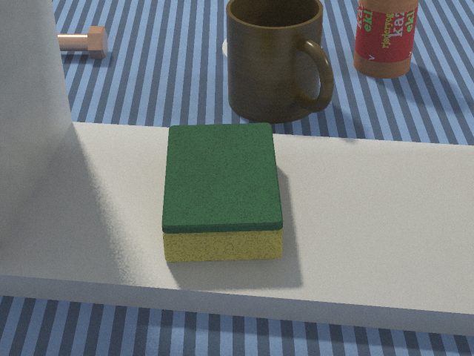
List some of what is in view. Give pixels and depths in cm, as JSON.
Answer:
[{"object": "sponge", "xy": [221, 193], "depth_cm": 45.4}]

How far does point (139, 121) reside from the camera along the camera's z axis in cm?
60.4

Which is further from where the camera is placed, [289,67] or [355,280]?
[289,67]

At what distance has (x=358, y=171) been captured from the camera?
1.699ft

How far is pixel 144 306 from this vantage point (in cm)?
44.3

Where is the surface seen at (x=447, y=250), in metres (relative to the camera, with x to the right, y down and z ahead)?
(0.124, 0.042, 0.454)

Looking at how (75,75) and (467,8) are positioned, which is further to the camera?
(467,8)

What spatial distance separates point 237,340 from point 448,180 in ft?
0.606

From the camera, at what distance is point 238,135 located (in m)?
0.504

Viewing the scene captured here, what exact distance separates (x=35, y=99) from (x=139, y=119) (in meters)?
0.119

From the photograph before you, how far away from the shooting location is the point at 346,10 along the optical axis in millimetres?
762

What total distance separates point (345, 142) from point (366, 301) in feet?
0.506

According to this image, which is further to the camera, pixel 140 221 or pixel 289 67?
pixel 289 67

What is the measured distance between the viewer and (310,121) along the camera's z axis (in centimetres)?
60.0

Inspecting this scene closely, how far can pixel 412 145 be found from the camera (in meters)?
0.541

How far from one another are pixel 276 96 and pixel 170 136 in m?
0.113

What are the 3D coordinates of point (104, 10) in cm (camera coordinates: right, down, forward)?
(-13.2, -16.7, 77.1)

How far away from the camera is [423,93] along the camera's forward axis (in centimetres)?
63.1
